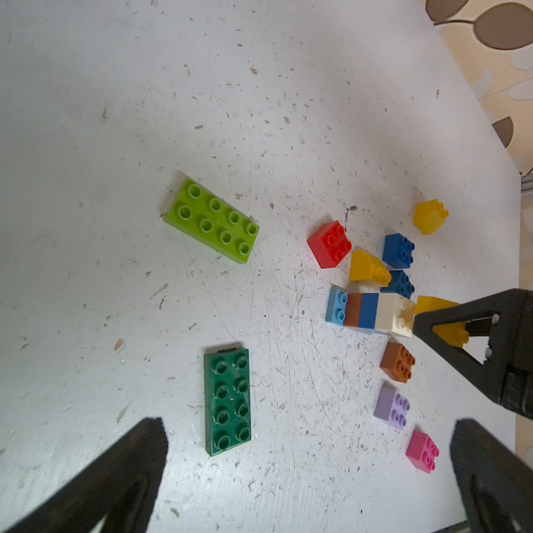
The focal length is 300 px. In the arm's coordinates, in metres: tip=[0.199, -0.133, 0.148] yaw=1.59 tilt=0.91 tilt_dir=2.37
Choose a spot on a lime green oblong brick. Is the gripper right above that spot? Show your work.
Lime green oblong brick: pixel (202, 215)
Spot straight below the gripper: (168, 369)
Gap right in the image ≈ 0.013 m
Gap up in the image ≈ 0.098 m
Image right, in the arm's axes = (cos(yaw), sin(yaw)) = (cos(1.59), sin(1.59)) = (-0.019, 1.000)
Image up, in the arm's axes = (-sin(yaw), cos(yaw)) = (-1.000, -0.019)
Move = gap right × image right + gap up × image up = 0.013 × (-0.019, 1.000) + 0.098 × (-1.000, -0.019) = (-0.098, 0.011) m
Target = tip + move = (0.199, -0.133) + (-0.098, 0.011) = (0.101, -0.122) m
Length of the move = √((-0.098)² + 0.011²) = 0.099 m
Lined up (within 0.02 m)? 0.099 ≥ 0.02, so no
